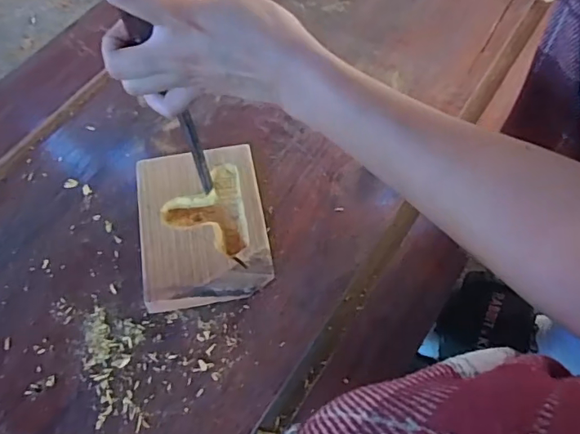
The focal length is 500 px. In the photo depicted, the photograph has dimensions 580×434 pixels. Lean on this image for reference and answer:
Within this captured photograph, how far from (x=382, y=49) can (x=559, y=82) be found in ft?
0.89

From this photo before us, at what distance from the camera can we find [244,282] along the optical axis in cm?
41.2

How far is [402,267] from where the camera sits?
0.43 m

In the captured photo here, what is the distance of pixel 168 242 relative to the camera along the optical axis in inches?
16.60

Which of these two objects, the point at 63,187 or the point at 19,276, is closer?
the point at 19,276

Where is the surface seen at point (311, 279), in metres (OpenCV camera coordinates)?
(0.018, 0.053, 0.425)

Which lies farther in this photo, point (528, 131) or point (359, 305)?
point (359, 305)

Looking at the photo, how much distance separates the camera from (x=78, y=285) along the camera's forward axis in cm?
42.8

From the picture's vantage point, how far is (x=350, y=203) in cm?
46.4

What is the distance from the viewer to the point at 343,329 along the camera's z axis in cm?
41.6

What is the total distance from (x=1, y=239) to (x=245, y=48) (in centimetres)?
30.3

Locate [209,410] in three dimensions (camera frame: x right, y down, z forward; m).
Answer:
(-0.060, 0.145, 0.372)

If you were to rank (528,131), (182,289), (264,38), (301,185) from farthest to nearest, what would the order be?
(301,185)
(182,289)
(528,131)
(264,38)

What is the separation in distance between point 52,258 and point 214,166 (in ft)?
0.54

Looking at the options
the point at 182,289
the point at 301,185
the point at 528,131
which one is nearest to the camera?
the point at 528,131

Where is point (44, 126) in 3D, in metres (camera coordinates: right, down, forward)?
(-0.261, -0.096, 0.532)

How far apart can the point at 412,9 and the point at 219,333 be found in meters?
0.44

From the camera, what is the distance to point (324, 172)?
483mm

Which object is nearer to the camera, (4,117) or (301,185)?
(301,185)

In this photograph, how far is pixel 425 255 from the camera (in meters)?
0.44

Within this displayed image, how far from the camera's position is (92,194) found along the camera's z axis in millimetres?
477

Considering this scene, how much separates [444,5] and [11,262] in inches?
21.55

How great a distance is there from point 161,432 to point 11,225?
0.798 feet
